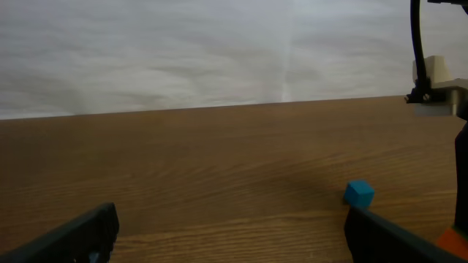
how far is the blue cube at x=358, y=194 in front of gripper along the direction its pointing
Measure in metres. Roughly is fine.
approximately 0.19 m
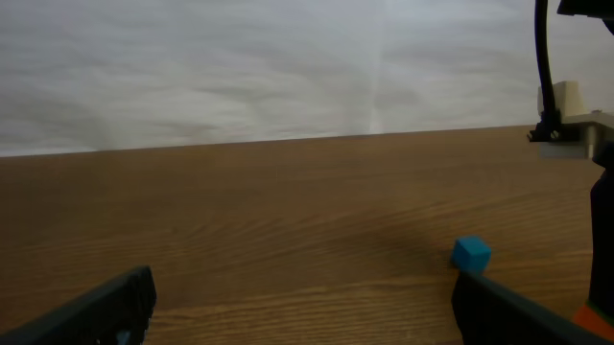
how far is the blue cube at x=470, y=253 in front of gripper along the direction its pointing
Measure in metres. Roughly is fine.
approximately 0.19 m
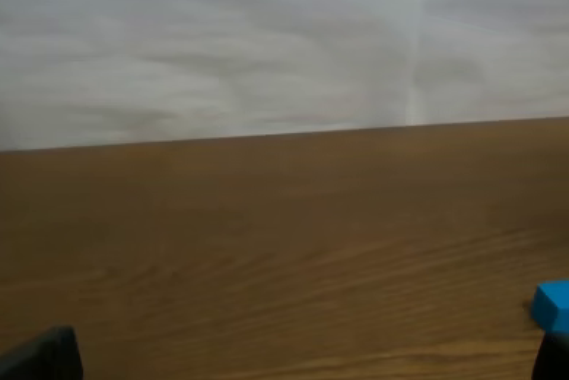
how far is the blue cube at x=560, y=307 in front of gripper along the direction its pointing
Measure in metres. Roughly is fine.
approximately 0.19 m
